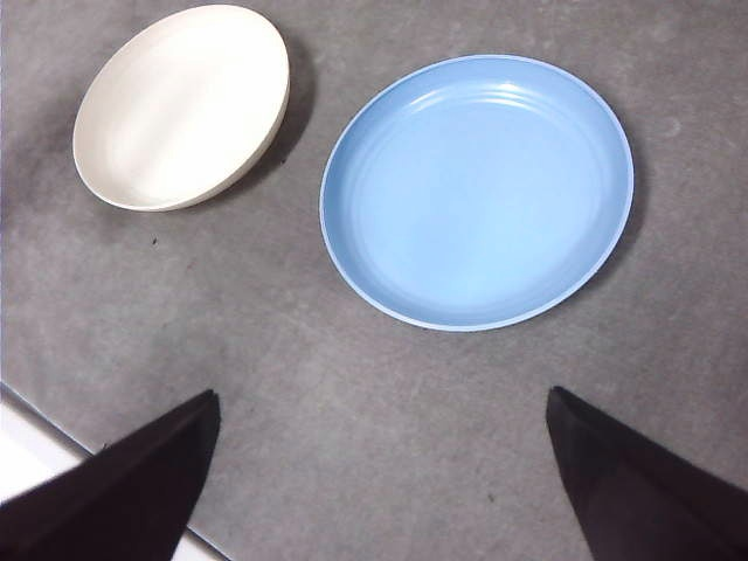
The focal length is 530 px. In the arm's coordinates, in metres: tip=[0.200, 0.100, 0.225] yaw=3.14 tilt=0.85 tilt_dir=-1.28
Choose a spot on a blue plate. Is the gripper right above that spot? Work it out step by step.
Blue plate: at (478, 191)
Going straight down, the gripper lands at: (491, 477)
Gap right in the image ~ 0.008 m, ignoring height (the point only appears left of the landing spot because of the viewpoint)
Gap up in the image ~ 0.182 m
Image right, in the arm's axes = (cos(yaw), sin(yaw)) = (cos(3.14), sin(3.14)) = (-1.000, 0.002)
Image up, in the arm's axes = (-sin(yaw), cos(yaw)) = (-0.002, -1.000)
Move = gap right * image right + gap up * image up = 0.008 * (-1.000, 0.002) + 0.182 * (-0.002, -1.000) = (-0.008, -0.182) m
New position = tip + move = (0.200, 0.100) + (-0.008, -0.182) = (0.192, -0.082) m
Length of the move = sqrt((-0.008)**2 + (-0.182)**2) = 0.182 m
Lined up (within 0.02 m)? 0.182 >= 0.02, so no
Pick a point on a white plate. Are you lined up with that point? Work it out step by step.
White plate: at (181, 105)
Going straight down, the gripper lands at: (491, 477)
Gap right in the image ~ -0.240 m
Gap up in the image ~ 0.307 m
Image right, in the arm's axes = (cos(yaw), sin(yaw)) = (cos(3.14), sin(3.14)) = (-1.000, 0.002)
Image up, in the arm's axes = (-sin(yaw), cos(yaw)) = (-0.002, -1.000)
Move = gap right * image right + gap up * image up = -0.240 * (-1.000, 0.002) + 0.307 * (-0.002, -1.000) = (0.239, -0.307) m
New position = tip + move = (0.200, 0.100) + (0.239, -0.307) = (0.439, -0.207) m
Length of the move = sqrt(0.239**2 + (-0.307)**2) = 0.389 m
Lined up (within 0.02 m)? 0.389 >= 0.02, so no
